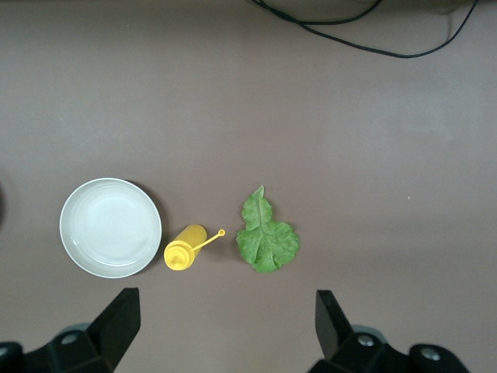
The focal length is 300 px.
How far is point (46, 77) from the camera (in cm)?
57.8
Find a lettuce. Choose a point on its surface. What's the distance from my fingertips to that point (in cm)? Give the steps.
Where the fingertips would meet: at (230, 297), depth: about 16.4 cm
Lettuce: at (269, 237), depth: about 59.2 cm
Ahead = object depth - fingertip depth = 59.2 - 16.4 = 42.8 cm
Right of the fingertips: about 4.8 cm
Down from the fingertips: about 3.8 cm
Distance = sqrt(ahead^2 + right^2 + down^2) = sqrt(42.8^2 + 4.8^2 + 3.8^2) = 43.2 cm
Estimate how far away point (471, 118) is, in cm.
58.6
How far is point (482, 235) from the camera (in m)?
0.61
